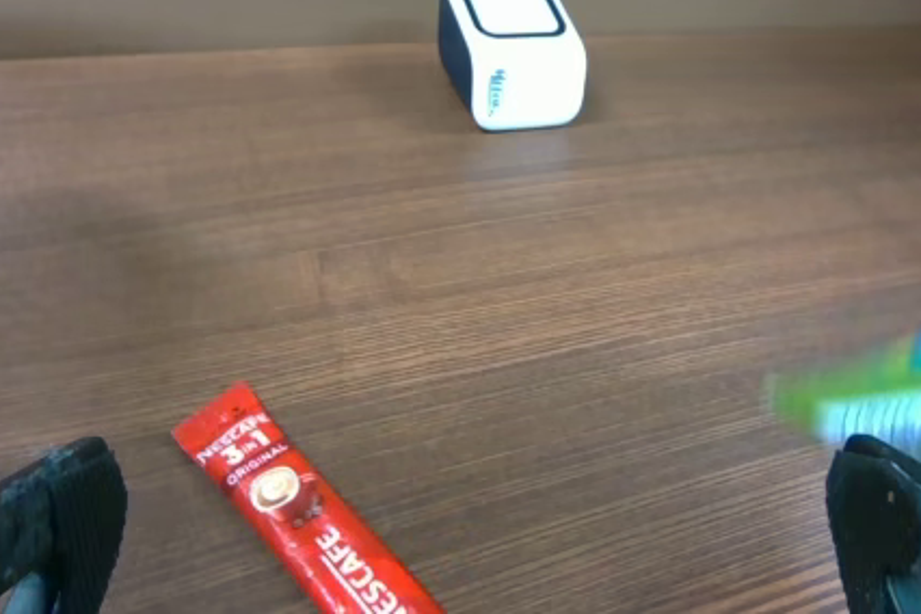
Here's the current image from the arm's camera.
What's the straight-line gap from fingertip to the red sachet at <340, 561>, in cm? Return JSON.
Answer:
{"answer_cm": 17.2}
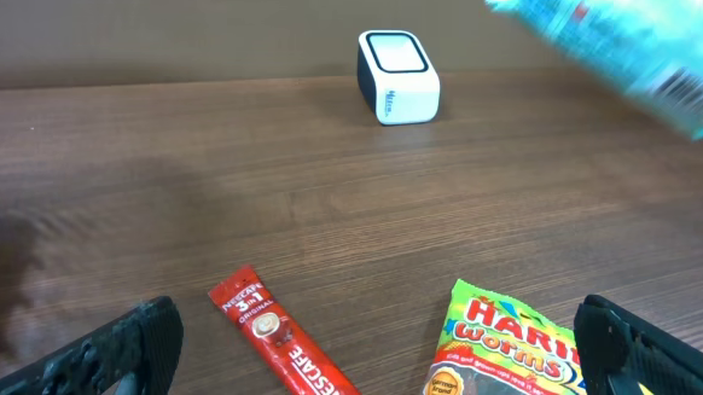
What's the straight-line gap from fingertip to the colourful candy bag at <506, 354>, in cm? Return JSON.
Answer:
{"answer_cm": 17.9}
